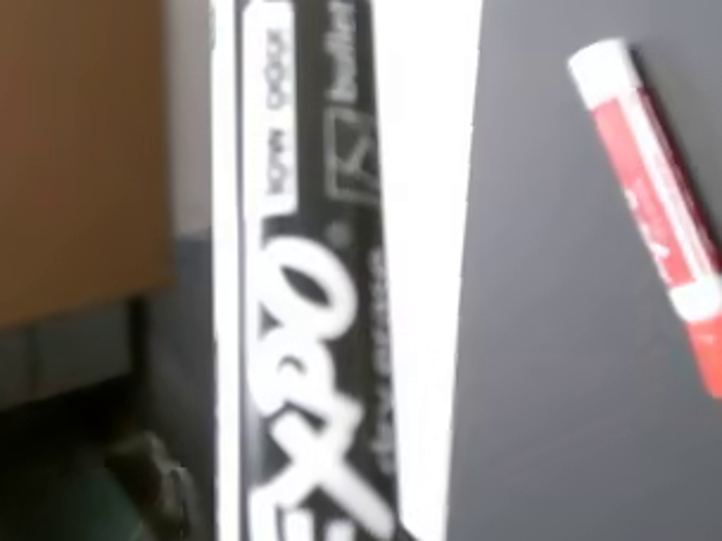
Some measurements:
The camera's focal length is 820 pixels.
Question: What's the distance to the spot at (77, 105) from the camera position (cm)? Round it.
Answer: 63 cm from the camera.

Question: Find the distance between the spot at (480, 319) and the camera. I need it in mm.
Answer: It's about 384 mm away.

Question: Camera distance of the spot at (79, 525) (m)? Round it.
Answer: It's 3.03 m away.

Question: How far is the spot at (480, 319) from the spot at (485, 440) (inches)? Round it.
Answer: Straight line: 2 in.

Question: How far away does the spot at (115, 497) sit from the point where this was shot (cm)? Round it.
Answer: Estimated at 313 cm.

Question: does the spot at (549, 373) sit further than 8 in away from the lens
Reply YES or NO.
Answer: YES

